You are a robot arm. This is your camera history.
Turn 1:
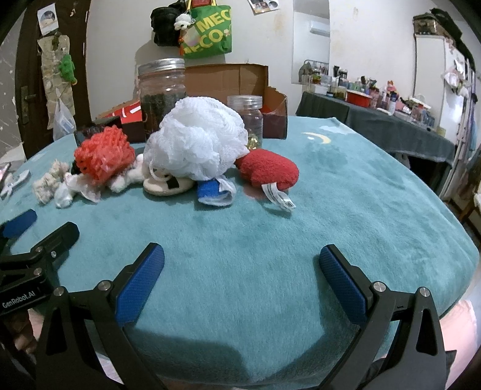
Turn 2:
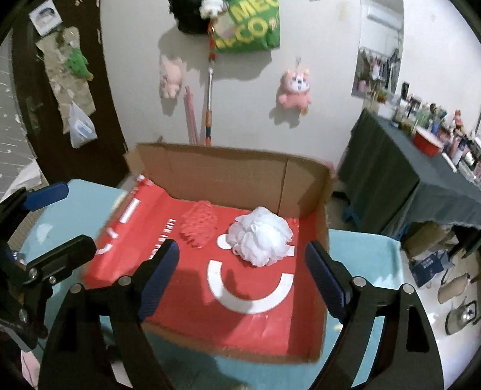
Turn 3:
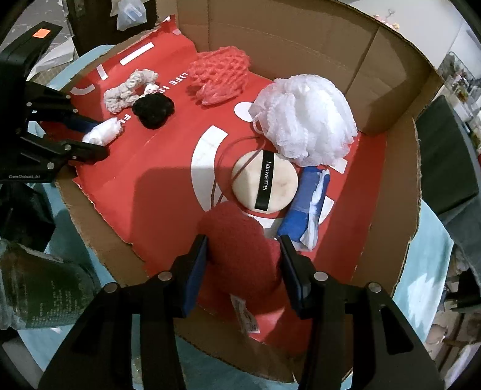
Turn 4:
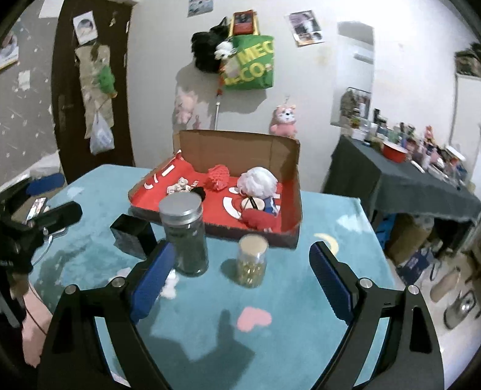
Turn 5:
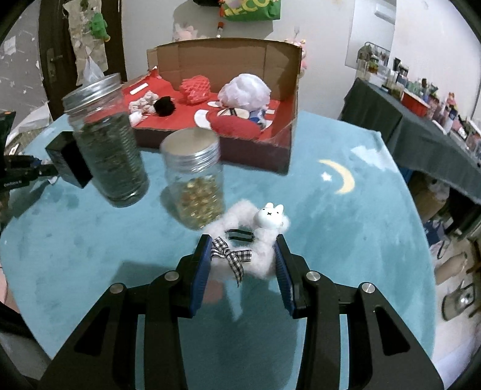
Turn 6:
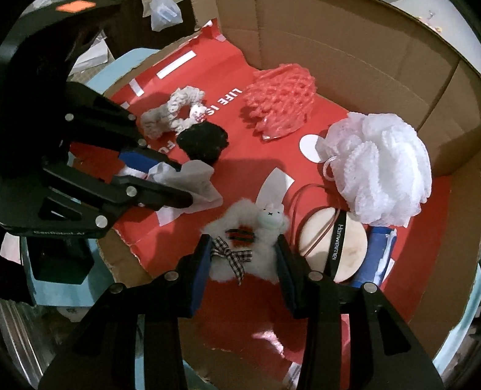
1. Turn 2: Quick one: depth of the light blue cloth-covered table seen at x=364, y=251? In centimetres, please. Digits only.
29.6
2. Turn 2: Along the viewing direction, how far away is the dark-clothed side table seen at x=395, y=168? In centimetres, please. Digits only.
53.9
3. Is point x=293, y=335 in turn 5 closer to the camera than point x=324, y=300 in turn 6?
No
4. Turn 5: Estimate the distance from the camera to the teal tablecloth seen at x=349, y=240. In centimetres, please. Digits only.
15.5
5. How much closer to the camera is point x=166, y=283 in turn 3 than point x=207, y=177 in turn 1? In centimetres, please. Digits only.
7.8
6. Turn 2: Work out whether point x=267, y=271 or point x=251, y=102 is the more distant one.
point x=251, y=102
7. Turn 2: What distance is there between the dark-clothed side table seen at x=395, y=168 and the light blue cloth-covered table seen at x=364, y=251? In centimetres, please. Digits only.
47.8
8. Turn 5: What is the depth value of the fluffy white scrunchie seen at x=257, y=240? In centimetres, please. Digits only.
11.2
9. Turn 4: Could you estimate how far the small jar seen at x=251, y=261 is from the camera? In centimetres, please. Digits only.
22.8
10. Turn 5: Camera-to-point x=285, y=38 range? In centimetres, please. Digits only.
82.8
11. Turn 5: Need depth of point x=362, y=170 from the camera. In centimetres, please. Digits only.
23.1
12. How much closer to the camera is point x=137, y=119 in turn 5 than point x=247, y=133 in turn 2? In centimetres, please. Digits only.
90.7
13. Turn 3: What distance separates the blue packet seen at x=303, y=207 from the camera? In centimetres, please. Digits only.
13.4
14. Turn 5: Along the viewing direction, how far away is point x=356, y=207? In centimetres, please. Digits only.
18.3
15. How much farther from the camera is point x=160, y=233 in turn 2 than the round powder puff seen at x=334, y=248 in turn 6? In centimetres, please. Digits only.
21.9
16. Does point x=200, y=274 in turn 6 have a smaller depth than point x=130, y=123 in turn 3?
Yes
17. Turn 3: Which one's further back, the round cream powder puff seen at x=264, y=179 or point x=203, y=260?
round cream powder puff seen at x=264, y=179
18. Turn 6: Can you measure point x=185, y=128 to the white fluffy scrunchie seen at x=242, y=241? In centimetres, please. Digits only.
12.5
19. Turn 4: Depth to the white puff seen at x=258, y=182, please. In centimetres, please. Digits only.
44.0
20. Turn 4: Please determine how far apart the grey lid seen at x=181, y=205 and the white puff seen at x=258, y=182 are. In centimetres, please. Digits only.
24.7
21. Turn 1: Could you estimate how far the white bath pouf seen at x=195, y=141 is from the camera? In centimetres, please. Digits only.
12.8
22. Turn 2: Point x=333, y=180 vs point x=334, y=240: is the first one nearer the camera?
Yes
